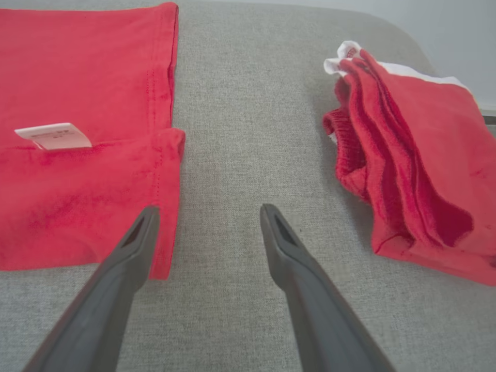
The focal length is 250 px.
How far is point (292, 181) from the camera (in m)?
0.17
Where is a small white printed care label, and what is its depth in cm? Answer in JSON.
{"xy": [55, 136], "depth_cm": 14.6}
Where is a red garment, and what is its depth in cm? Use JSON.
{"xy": [420, 167], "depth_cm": 13.0}
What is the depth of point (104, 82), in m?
0.19
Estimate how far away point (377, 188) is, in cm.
14.1
